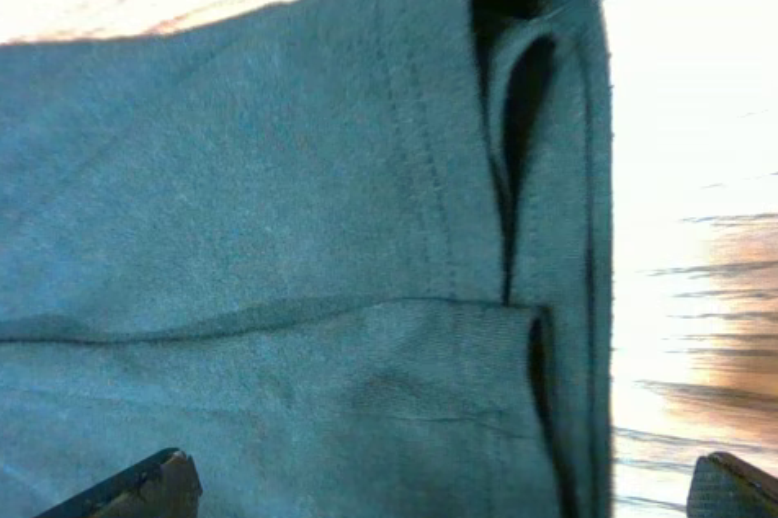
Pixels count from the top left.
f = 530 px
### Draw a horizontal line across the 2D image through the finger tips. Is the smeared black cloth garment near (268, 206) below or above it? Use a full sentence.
The smeared black cloth garment near (268, 206) appears above the finger tips in the 2D image.

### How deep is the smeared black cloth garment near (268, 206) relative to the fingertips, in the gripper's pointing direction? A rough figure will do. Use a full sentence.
Along the tool axis, the smeared black cloth garment near (268, 206) sits beyond the tool tip by 0.07 m.

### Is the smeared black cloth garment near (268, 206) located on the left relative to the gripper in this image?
yes

